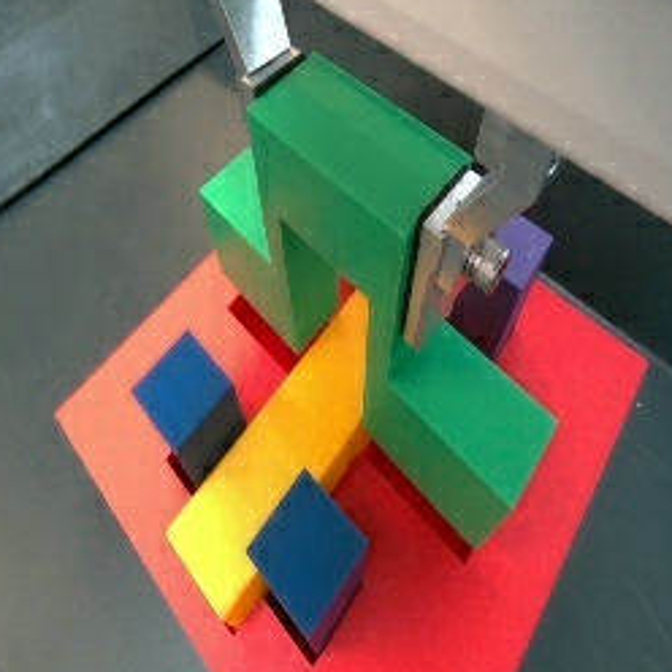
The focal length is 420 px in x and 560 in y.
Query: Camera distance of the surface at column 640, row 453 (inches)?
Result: I'd say 10.5 inches.
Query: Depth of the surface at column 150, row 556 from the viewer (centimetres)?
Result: Roughly 19.4 centimetres from the viewpoint.
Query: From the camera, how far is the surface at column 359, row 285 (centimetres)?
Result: Somewhere near 13.3 centimetres.
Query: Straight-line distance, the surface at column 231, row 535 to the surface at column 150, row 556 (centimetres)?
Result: 5.3 centimetres
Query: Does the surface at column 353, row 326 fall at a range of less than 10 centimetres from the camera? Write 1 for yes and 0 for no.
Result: 0
